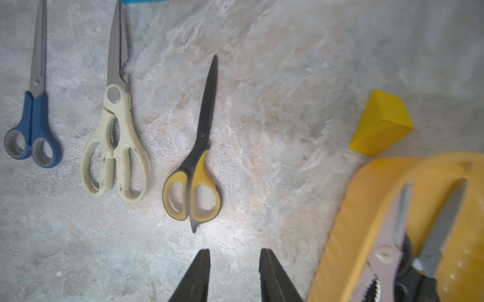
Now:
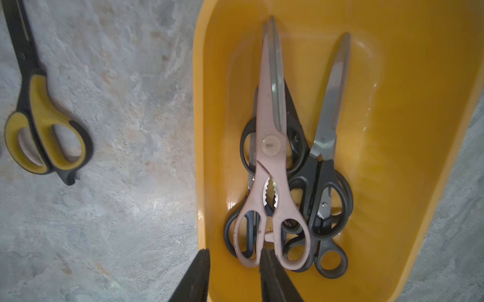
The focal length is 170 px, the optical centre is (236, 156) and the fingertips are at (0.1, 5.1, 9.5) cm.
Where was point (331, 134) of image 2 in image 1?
[436, 254]
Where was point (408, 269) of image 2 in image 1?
out of view
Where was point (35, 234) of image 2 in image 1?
[142, 260]
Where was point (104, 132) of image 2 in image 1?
[235, 198]
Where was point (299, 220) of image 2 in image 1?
out of view
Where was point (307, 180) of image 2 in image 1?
[408, 291]
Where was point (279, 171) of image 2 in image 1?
[387, 277]
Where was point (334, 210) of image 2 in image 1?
out of view
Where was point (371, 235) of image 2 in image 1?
out of view
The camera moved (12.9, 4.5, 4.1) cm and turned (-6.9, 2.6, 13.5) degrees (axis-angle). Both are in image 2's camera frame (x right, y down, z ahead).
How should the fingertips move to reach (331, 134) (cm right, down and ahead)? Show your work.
Match in image 1: (436, 254)
Lens distortion: small
Corrected for the turn = (436, 254) rotated by (6.9, -2.6, -13.5) degrees = (424, 182)
Disparity in x = 424 − 331 = 93 px
Pixels from centre = 424 − 236 = 188 px
Depth = (focal length × move right − pixels from centre × move ahead) / disparity = (170 × 12.9 − 188 × 4.1) / 93 = (2193 − 770.8) / 93 = 1422.2 / 93 = 15.3 cm
Right of the camera ≈ 8.6 cm
Down from the camera ≈ -1.8 cm
Offset = (right, down, depth) − fingertips = (8.6, -1.8, 15.3) − (0.1, 5.1, 9.5) = (8.5, -6.9, 5.8) cm
Between the fingers? no
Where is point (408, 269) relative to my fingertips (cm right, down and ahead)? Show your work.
Match in image 1: out of view, so can't triangulate
Depth by eye ≈ 13.2 cm
Right of the camera ≈ 13.4 cm
Down from the camera ≈ 8.3 cm
Offset = (right, down, depth) − fingertips = (13.4, 8.3, 13.2) − (0.1, 5.1, 9.5) = (13.3, 3.2, 3.7) cm
Between the fingers? no
